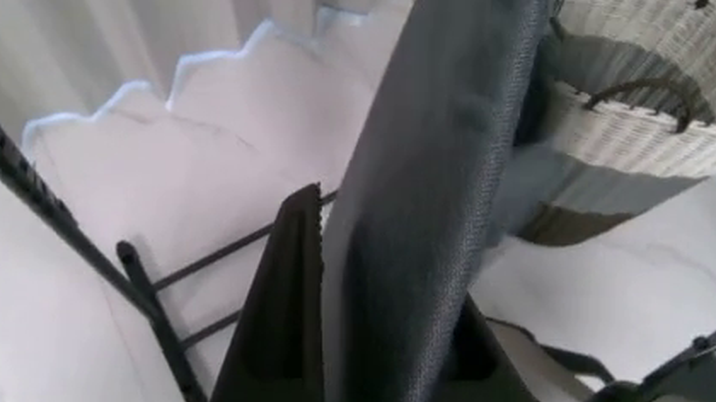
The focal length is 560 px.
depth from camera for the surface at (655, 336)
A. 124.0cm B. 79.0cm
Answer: A.
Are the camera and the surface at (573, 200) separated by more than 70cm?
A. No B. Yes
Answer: B.
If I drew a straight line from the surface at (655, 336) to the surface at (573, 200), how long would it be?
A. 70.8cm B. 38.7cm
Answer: B.
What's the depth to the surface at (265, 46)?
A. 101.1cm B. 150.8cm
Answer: B.
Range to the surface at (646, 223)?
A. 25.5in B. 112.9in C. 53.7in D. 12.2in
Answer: C.
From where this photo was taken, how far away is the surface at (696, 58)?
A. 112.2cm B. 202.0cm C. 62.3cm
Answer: A.
